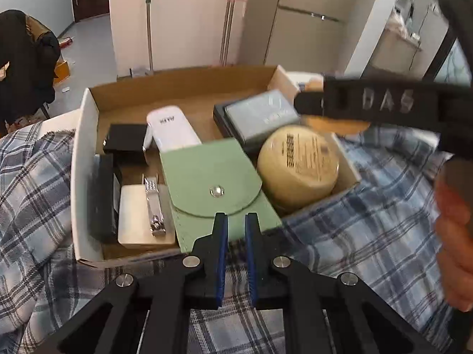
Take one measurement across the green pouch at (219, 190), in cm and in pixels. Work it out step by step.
Real size ≈ 6.9 cm
Edge pixels: (172, 203), (261, 180)
Size in the image = √((261 − 172)² + (203 − 180)²) = 92 px
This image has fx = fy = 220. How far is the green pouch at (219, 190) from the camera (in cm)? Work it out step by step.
Depth = focal length × real size ÷ size in the image = 220 × 6.9 ÷ 92 = 16.5 cm
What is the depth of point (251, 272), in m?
0.074
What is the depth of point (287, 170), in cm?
16.3
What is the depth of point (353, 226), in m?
0.187
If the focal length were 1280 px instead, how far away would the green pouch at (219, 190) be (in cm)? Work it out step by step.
Depth = focal length × real size ÷ size in the image = 1280 × 6.9 ÷ 92 = 96.0 cm
